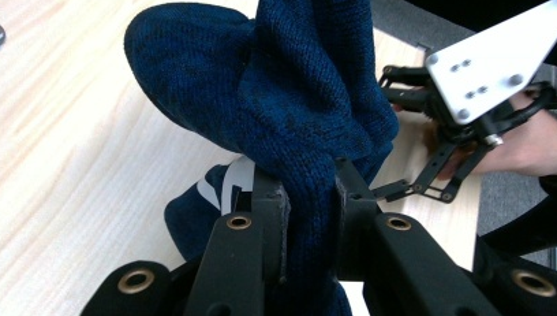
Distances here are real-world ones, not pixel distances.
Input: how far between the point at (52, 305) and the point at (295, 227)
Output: The distance of the point at (52, 305) from the point at (295, 227) is about 222 mm.
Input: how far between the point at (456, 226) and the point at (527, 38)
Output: The distance of the point at (456, 226) from the point at (527, 38) is about 184 mm.
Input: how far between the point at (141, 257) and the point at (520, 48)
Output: The distance of the point at (141, 257) from the point at (520, 48) is about 300 mm.
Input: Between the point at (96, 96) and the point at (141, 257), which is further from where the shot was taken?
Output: In terms of distance to the camera, between the point at (141, 257) and the point at (96, 96) the larger belongs to the point at (96, 96).
